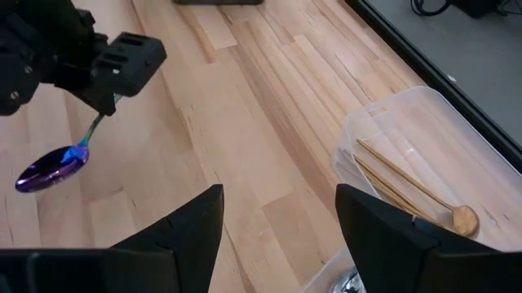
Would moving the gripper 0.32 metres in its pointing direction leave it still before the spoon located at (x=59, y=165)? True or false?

false

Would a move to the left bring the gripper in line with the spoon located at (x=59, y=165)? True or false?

true

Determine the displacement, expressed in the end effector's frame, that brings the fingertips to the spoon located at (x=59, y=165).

left: 0.200 metres, down: 0.048 metres, forward: 0.131 metres

